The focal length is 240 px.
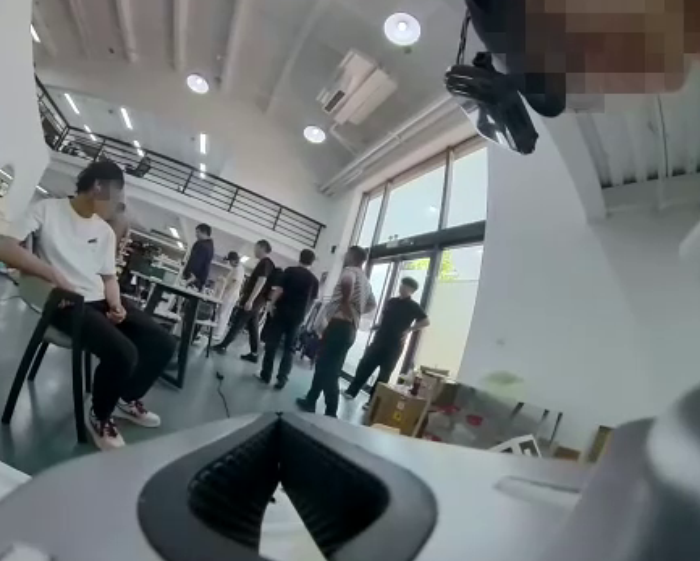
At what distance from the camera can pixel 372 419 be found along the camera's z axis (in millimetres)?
2286

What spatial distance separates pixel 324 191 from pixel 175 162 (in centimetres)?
441.0

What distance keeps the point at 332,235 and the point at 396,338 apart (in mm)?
4238

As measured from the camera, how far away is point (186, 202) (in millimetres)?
5028

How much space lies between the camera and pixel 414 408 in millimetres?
2116

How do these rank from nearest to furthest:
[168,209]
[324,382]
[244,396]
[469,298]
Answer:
1. [244,396]
2. [324,382]
3. [469,298]
4. [168,209]

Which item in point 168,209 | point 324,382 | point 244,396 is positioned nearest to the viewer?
point 244,396

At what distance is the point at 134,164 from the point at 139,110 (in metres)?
1.51

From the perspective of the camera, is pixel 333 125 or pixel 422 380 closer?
pixel 422 380

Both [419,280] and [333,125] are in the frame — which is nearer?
[419,280]

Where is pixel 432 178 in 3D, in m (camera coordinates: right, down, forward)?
(1.665, -1.977, 4.713)

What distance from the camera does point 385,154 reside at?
5496mm

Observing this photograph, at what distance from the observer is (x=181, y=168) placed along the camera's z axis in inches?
214.00

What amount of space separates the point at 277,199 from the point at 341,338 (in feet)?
18.05

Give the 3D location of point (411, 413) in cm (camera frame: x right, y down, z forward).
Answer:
(60.5, 119.1, 209.5)

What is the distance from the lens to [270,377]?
2640 mm

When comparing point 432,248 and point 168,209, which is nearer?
point 432,248

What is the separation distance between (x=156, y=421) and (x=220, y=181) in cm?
624.2

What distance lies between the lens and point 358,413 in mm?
2678

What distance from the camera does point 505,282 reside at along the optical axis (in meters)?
2.57

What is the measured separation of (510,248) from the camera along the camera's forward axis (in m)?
2.65

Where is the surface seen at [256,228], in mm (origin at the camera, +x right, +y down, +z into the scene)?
(-2424, -1408, 6020)

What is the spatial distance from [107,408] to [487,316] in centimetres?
317.6
